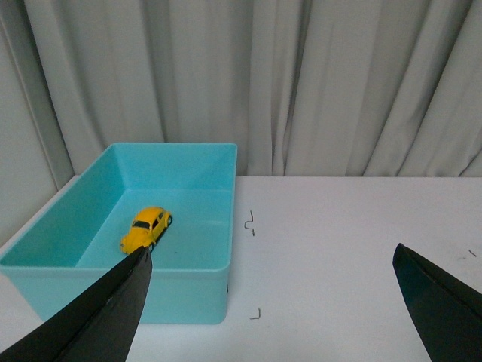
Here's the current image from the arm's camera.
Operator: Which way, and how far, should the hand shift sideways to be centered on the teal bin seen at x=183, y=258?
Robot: In the left-right direction, the teal bin is displaced from the claw by 9.4 centimetres to the left.
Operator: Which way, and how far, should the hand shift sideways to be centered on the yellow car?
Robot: In the left-right direction, the yellow car is displaced from the claw by 13.9 centimetres to the left.
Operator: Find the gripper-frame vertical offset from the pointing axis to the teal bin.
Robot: To bring the jaws onto the teal bin vertically in the wrist view, the gripper should travel 24.9 centimetres down.
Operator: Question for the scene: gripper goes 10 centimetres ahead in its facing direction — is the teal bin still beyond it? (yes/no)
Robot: yes
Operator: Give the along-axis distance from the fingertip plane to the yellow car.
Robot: Measured along the approach axis, the fingertips are short of the yellow car by 28.4 centimetres.
